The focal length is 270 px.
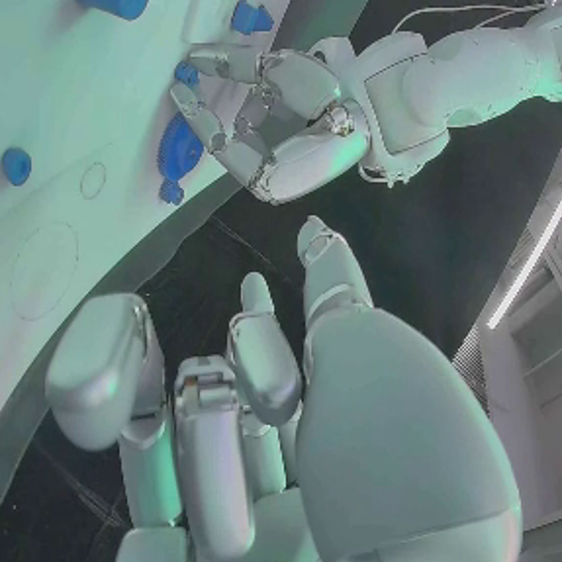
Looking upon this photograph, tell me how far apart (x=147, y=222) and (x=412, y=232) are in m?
0.910

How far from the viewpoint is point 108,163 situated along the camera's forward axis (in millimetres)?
183

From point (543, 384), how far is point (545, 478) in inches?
29.08

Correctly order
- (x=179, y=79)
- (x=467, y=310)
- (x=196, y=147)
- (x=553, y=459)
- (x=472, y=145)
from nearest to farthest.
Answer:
(x=179, y=79)
(x=196, y=147)
(x=472, y=145)
(x=467, y=310)
(x=553, y=459)

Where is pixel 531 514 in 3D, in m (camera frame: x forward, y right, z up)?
(0.928, 1.623, -1.209)

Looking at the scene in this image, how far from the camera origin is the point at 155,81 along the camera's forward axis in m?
0.183

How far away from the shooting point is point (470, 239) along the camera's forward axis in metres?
0.875

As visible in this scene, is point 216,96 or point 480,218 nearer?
point 216,96

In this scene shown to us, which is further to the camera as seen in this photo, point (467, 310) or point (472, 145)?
point (467, 310)

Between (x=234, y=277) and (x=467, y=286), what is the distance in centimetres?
94.3

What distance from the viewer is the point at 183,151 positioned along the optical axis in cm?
24.6

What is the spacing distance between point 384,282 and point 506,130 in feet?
2.273

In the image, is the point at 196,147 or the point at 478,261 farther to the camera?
the point at 478,261

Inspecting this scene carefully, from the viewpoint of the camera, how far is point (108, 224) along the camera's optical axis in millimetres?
216

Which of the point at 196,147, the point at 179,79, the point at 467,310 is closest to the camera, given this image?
the point at 179,79

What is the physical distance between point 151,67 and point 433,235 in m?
1.002

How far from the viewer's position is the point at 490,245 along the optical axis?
862 millimetres

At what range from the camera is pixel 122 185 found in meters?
0.211

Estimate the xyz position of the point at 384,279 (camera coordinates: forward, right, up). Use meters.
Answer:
(1.007, 0.411, 0.012)

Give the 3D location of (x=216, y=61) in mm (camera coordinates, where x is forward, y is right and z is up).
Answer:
(192, -57, 142)

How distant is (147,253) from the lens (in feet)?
1.029

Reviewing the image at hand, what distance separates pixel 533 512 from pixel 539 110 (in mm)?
1965

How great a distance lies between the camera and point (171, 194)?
0.881ft
